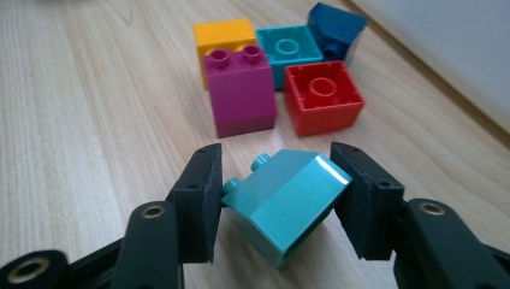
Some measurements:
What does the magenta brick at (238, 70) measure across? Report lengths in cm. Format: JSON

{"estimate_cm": 3.0}

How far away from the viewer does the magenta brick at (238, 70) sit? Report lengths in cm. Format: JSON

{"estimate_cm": 12.5}

